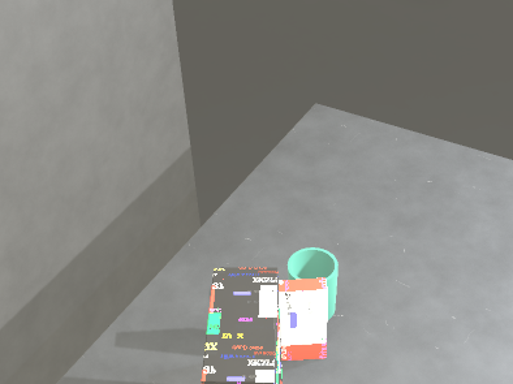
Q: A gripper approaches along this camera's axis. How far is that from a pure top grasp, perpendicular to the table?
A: around 50 degrees
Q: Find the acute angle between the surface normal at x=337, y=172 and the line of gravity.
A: around 0 degrees
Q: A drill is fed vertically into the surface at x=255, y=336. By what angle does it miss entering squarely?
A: around 0 degrees
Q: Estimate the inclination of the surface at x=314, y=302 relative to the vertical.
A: around 0 degrees
